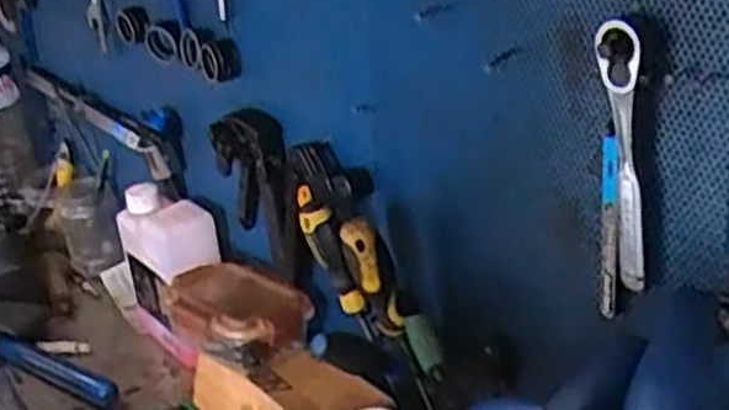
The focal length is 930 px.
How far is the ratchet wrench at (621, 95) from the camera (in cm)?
55.7
